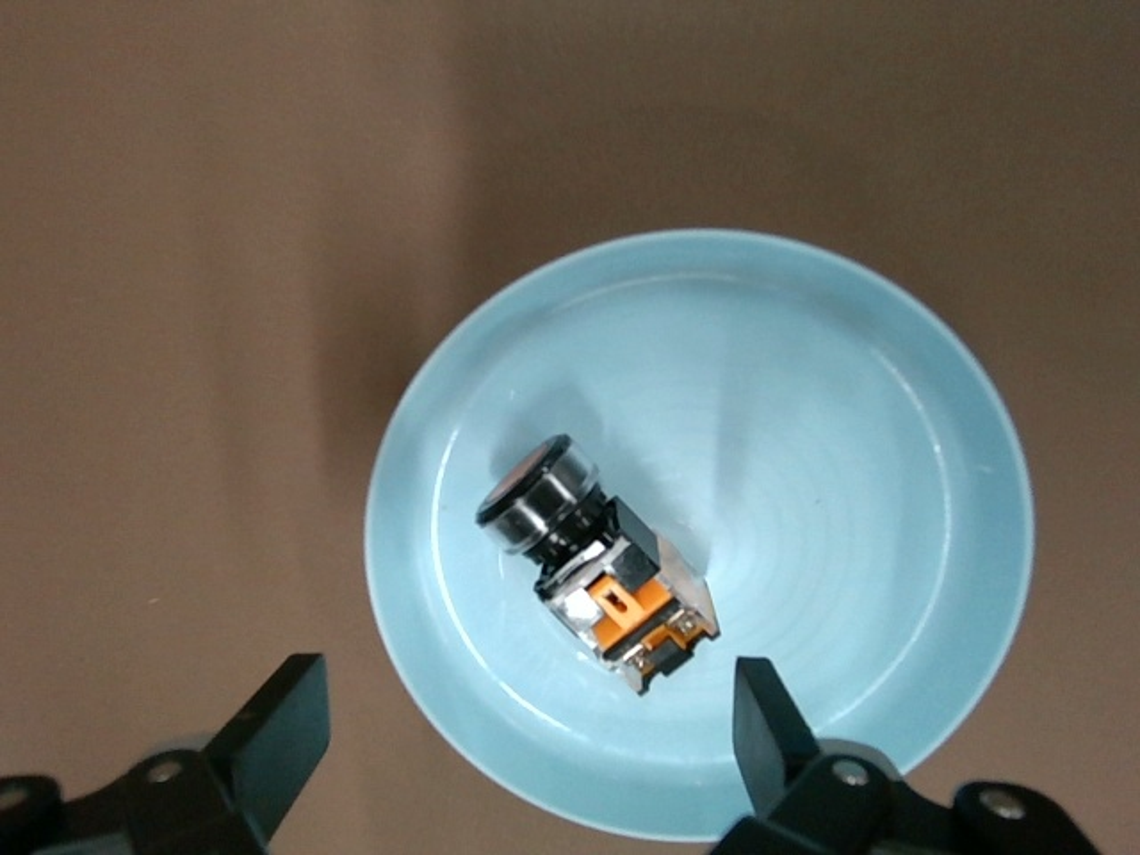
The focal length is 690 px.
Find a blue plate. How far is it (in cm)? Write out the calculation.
Position in the image: (773, 405)
Edge pixels: (384, 636), (1008, 418)
Size in pixels = sqrt((1008 - 384)^2 + (636 - 418)^2) = 661 px
Physical size: about 18.4 cm
Distance = focal length * physical size / size in pixels = 690 * 18.4 / 661 = 19.2 cm
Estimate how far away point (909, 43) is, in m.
0.177
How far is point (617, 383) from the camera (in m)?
0.198
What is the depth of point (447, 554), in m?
0.212
